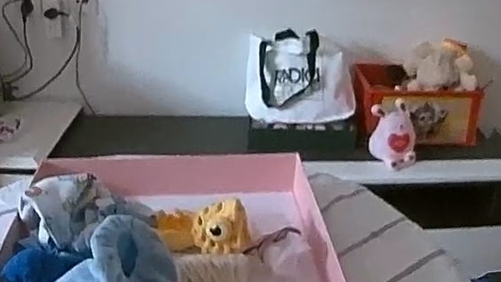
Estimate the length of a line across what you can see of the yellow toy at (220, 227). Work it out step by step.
True size ≈ 5.0 cm
Edge pixels: (192, 233), (247, 223)
Apparent size = √((247 − 192)² + (233 − 223)²) = 56 px
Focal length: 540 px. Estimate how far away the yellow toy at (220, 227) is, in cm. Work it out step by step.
Distance from the camera = focal length × true size / apparent size = 540 × 5.0 / 56 = 48.2 cm
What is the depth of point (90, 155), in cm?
137.3
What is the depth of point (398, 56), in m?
1.536
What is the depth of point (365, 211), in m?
0.568
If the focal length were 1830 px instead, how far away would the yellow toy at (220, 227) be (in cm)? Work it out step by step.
Distance from the camera = focal length × true size / apparent size = 1830 × 5.0 / 56 = 163.4 cm
